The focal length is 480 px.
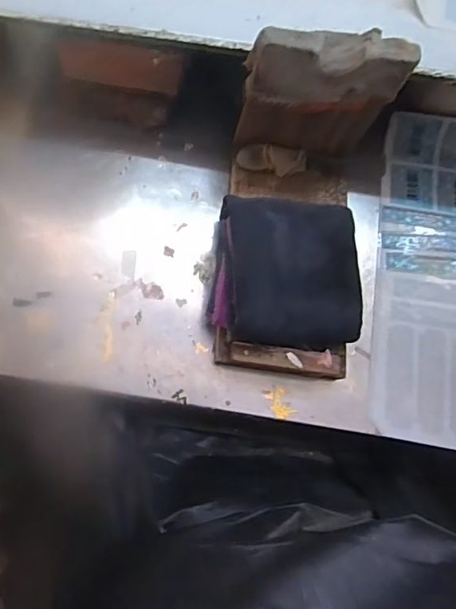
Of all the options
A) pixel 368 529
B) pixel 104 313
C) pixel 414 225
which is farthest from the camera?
pixel 414 225

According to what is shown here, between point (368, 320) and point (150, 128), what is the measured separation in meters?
0.293

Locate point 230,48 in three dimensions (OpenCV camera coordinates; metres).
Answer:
(-0.001, -0.215, 0.395)

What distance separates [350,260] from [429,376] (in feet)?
0.448

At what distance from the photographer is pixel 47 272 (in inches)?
17.56

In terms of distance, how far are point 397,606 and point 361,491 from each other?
14.7 cm

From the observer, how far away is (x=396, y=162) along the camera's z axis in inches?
20.78

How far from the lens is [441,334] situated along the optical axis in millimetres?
495

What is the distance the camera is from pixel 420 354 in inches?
19.20

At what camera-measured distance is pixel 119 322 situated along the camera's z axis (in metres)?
0.442

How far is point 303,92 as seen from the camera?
405 millimetres

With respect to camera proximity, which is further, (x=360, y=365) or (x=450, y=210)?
(x=450, y=210)

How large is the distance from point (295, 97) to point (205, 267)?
0.560 feet

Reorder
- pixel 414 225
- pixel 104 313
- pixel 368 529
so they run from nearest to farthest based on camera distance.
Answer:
pixel 368 529 < pixel 104 313 < pixel 414 225

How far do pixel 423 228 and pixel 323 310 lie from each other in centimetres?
16.7

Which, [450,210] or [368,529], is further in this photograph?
[450,210]

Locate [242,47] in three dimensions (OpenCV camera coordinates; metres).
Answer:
(0.010, -0.215, 0.394)

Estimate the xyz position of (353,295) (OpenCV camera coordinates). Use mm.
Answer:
(102, -10, 431)

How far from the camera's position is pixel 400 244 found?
0.509m

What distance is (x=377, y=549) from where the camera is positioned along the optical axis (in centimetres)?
29.3

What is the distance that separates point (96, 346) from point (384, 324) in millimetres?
274

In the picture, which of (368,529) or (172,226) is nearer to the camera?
(368,529)

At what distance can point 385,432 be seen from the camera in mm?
463
